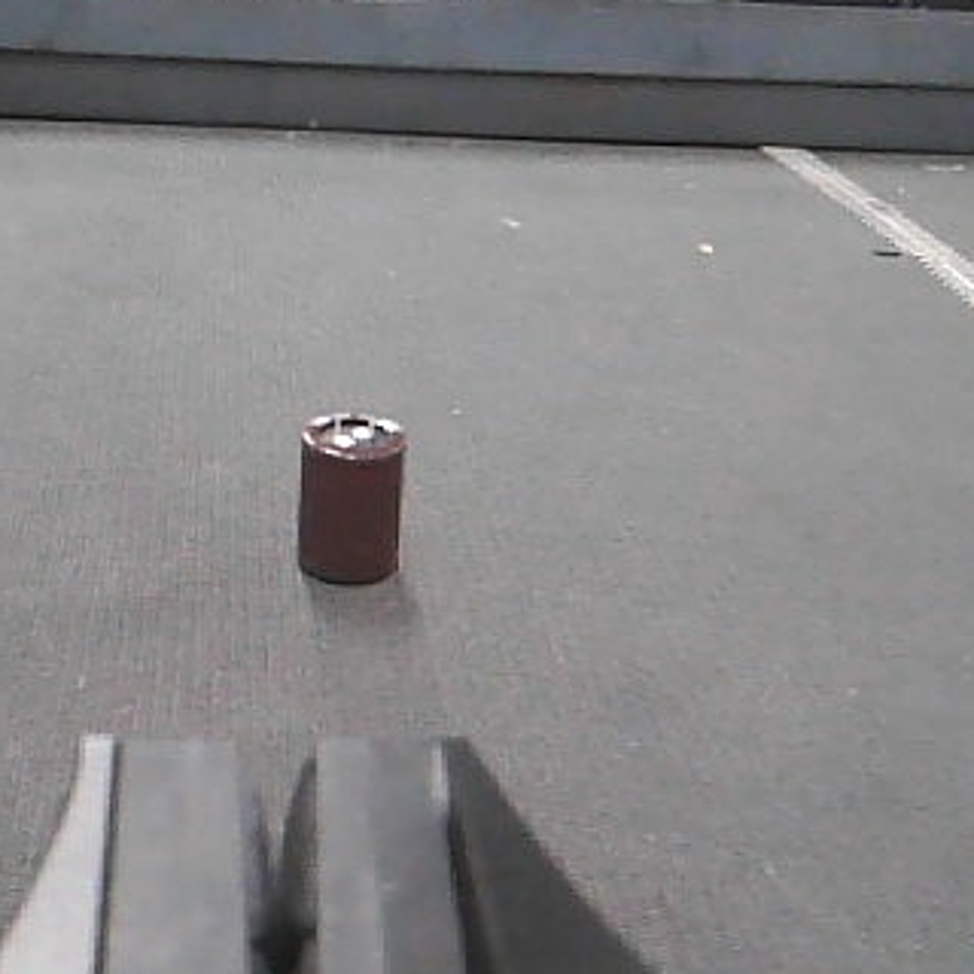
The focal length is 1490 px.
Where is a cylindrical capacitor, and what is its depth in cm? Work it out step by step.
Location: (354, 451)
Edges: (347, 583), (355, 416)
Size in the image = √((355 − 347)² + (583 − 416)²) = 167 px
Real size ≈ 4.8 cm
Distance from the camera = focal length × real size / size in the image = 1490 × 4.8 / 167 = 42.8 cm
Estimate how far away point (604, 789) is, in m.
0.350
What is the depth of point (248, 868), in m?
0.095
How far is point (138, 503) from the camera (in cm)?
46.3
